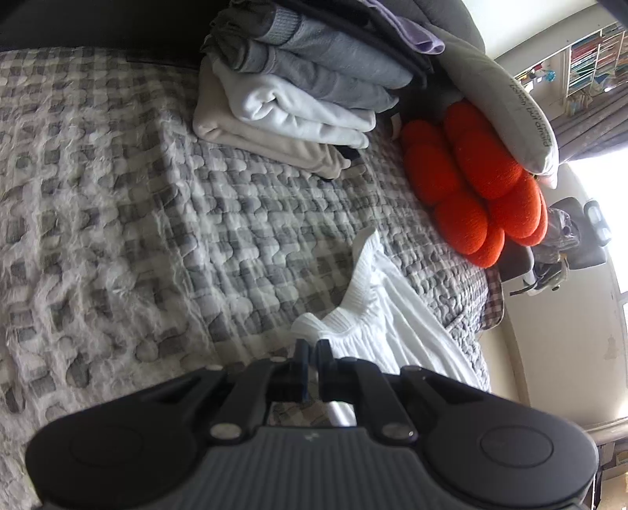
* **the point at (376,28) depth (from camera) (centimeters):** 17.6
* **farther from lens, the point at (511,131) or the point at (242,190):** point at (511,131)
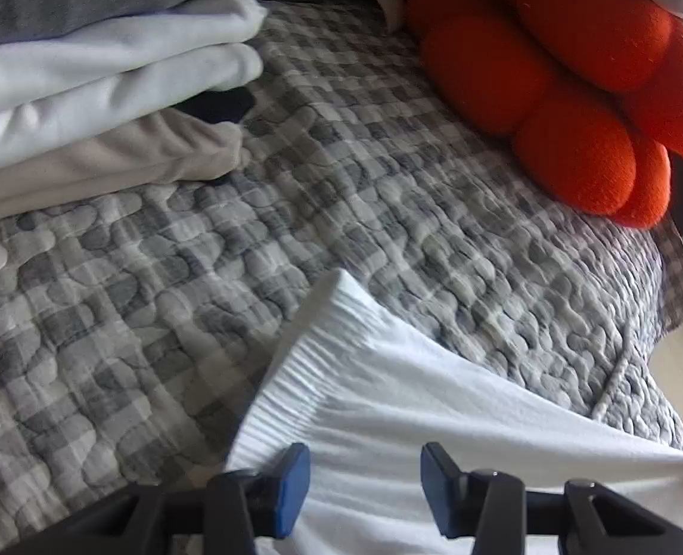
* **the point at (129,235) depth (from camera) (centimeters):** 19.2
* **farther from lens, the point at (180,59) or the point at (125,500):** point at (180,59)
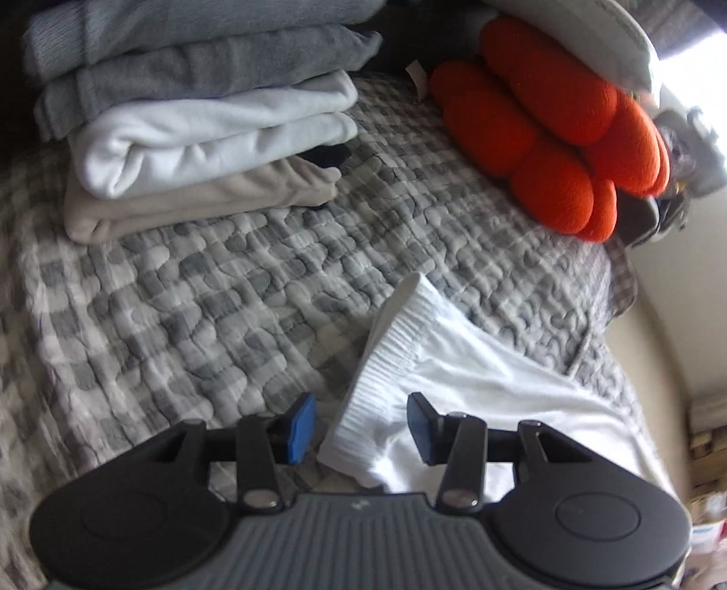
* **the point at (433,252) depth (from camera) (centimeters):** 26.5
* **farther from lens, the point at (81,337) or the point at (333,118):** point at (333,118)
